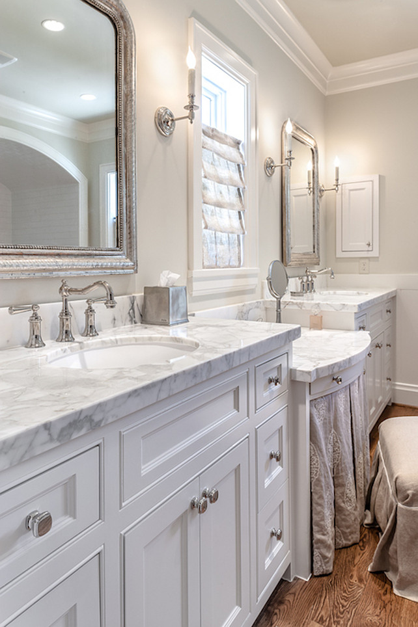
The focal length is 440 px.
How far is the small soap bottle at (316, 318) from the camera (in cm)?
236.9
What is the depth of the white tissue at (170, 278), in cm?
164.7
